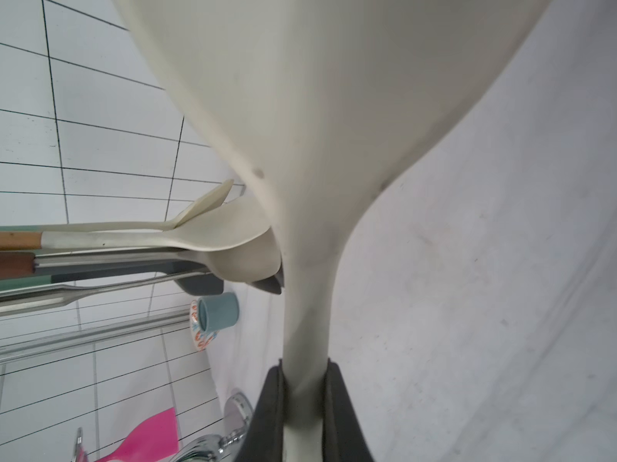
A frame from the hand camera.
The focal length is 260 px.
Tell me if the surface at 31,245 is nearer to the camera than 10 cm.
no

Work out how far the surface at 322,414 is from the surface at 31,245. I need it in cm. A rough figure will do. Use a full sentence.
Taking depth into account, the surface at 322,414 and the surface at 31,245 are 29 cm apart.

Give the depth of the surface at 322,414 relative to the camera. I need it in cm. A rough figure will do. Use a full sentence.
The surface at 322,414 appears at a camera distance of 9 cm.

Let me know the depth of the surface at 161,261. I need it in cm. A rough figure will do. Use a full sentence.
Looking through the camera, the surface at 161,261 is about 31 cm away.

how much further back is the surface at 457,200 compared to the surface at 599,282
I need it in cm. A rough figure will do. Use a full sentence.
The depth of the surface at 457,200 exceeds that of the surface at 599,282 by 6 cm.

I need to know which of the surface at 610,40 and the surface at 78,38 is farther from the camera. Use a full sentence.
When the surface at 610,40 and the surface at 78,38 are compared by camera distance, the farther is the surface at 78,38.

Any idea how far the surface at 599,282 is from the surface at 457,200 in cm? A rough figure will do. Use a full sentence.
The estimated distance from the surface at 457,200 to the surface at 599,282 is 10 cm.

What's the 3D distance the surface at 610,40 to the surface at 161,261 in cm? A rough figure will do. Use a full sentence.
The Euclidean distance from the surface at 610,40 to the surface at 161,261 measures 42 cm.

